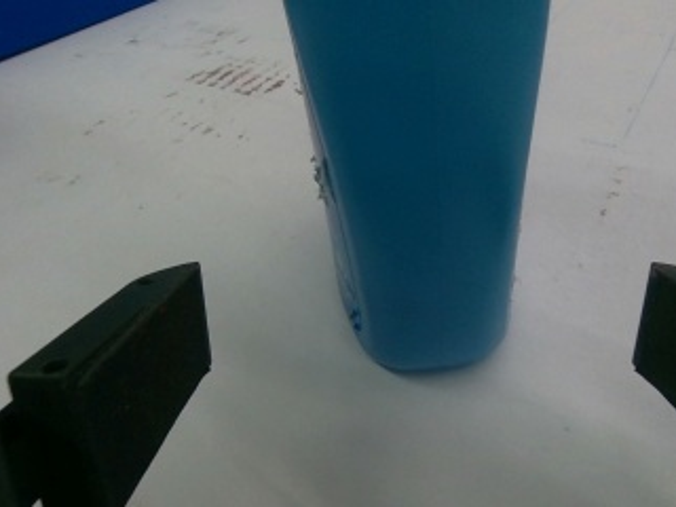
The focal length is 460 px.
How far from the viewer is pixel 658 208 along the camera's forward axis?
154 mm

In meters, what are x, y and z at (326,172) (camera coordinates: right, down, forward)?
(-0.002, -0.016, 0.090)

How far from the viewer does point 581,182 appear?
0.560 feet

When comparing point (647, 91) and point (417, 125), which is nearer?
point (417, 125)

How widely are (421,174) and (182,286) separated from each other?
4.7 cm

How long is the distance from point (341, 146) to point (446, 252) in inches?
1.22

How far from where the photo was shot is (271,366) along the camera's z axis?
137mm

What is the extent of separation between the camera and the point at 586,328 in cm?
12.6

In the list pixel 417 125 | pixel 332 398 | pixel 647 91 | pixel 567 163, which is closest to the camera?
pixel 417 125

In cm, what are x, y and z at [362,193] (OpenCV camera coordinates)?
(0.5, -1.1, 8.6)

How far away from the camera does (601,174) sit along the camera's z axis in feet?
0.565

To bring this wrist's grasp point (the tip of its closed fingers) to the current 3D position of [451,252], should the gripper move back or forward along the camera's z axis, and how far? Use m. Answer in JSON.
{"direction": "back", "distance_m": 0.018}

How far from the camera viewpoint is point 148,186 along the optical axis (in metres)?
0.220

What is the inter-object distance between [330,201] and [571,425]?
0.263 ft

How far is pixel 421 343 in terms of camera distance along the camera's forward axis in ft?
0.373

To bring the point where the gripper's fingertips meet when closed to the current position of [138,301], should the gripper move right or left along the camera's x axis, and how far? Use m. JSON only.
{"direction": "left", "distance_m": 0.052}

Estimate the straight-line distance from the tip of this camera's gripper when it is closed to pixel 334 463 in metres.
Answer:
0.047

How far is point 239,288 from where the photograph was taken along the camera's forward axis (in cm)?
16.2

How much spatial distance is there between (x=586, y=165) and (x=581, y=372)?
3.85 inches

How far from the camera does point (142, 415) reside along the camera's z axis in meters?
0.072

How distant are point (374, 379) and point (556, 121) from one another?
153 mm

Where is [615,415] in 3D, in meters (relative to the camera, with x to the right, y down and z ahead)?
(0.069, 0.040, 0.107)

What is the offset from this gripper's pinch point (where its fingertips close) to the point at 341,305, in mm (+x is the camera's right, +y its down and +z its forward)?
(-17, 8, 38)

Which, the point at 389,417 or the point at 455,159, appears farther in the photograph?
the point at 389,417

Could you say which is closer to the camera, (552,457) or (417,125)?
(417,125)

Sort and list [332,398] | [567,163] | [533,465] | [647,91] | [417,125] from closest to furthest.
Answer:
[417,125], [533,465], [332,398], [567,163], [647,91]

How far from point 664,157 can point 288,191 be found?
0.155 metres
